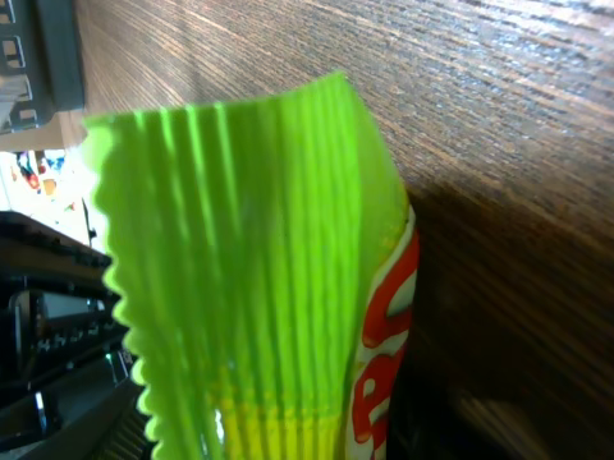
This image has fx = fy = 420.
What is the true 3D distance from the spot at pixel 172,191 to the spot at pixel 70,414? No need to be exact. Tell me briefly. Around 367 mm, point to point.
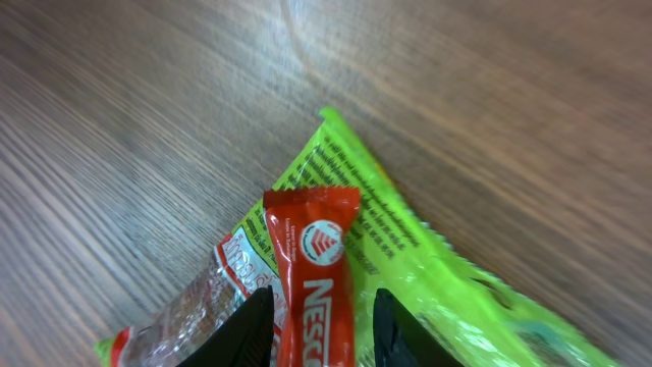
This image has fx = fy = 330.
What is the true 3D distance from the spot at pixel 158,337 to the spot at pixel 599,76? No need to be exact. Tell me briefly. Around 194 mm, point to point.
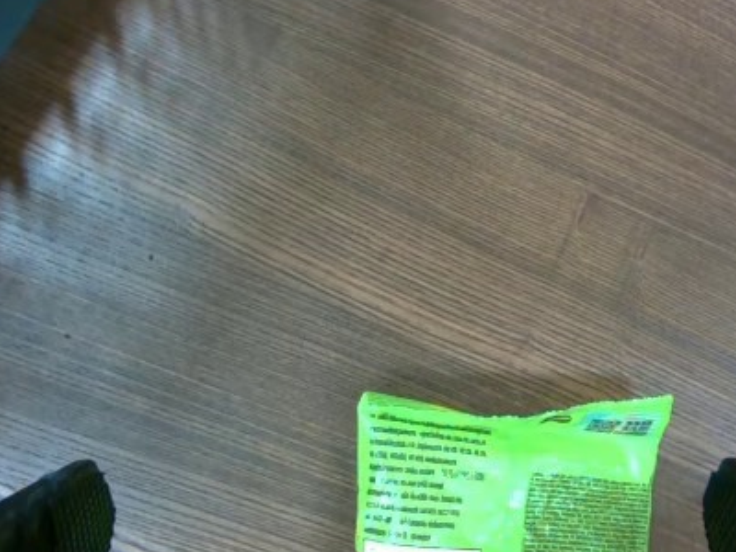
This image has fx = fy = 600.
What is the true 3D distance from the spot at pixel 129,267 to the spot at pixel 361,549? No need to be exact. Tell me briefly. Around 148 mm, point to point.
